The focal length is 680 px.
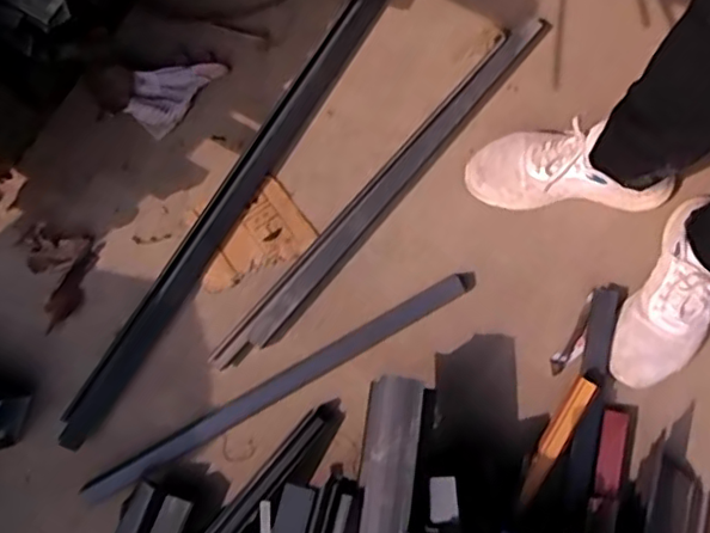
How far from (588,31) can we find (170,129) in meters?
0.674

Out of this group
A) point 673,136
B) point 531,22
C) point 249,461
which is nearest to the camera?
point 673,136

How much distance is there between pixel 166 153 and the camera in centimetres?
104.7

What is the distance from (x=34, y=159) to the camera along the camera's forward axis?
41.81 inches

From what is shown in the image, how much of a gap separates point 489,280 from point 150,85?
1.961 ft

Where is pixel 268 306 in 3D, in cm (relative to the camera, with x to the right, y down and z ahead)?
(-12.3, 5.7, 96.4)

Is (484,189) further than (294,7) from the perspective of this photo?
No

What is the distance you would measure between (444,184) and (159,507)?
1.967 ft

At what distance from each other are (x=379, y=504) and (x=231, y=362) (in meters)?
0.316

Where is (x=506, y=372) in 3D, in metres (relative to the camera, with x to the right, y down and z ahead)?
(0.220, 0.154, 0.989)

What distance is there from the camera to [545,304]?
98.0 cm

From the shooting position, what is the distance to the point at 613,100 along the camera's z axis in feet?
3.415

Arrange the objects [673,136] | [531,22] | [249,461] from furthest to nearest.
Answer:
[531,22] > [249,461] > [673,136]

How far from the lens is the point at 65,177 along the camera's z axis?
3.444 ft

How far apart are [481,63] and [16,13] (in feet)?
2.075

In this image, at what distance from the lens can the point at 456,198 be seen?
1.012 metres

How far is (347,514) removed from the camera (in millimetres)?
795

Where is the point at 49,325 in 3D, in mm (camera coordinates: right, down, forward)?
(-445, 86, 989)

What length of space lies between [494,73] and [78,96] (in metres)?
0.652

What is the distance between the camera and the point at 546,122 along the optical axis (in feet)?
3.421

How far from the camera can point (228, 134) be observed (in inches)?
41.38

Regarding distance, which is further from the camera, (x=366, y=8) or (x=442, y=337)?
(x=366, y=8)

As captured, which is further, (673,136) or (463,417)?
(463,417)
